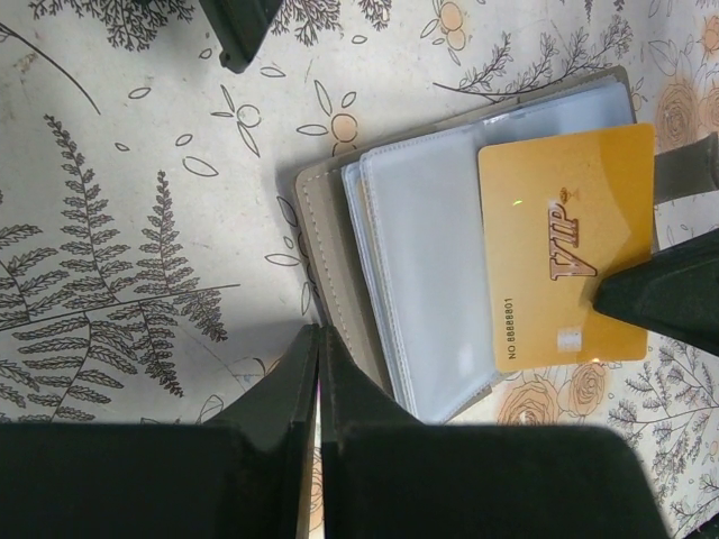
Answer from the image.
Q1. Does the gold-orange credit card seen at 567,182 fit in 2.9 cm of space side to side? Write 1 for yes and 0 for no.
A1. 0

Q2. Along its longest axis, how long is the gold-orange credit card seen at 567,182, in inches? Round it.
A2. Around 3 in.

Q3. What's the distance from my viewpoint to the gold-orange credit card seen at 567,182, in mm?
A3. Around 161 mm.

